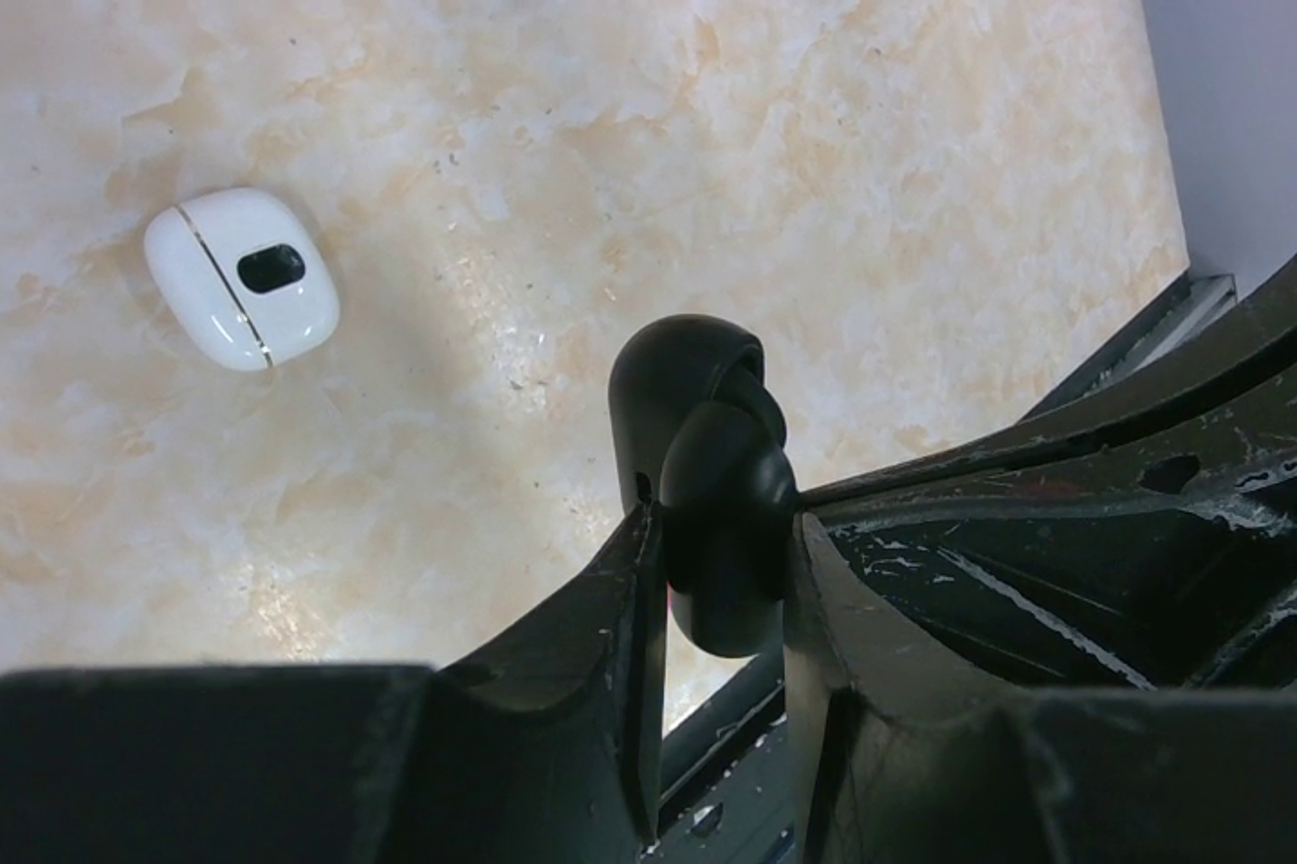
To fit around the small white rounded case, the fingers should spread 4.4 cm.
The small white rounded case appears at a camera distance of 23.3 cm.
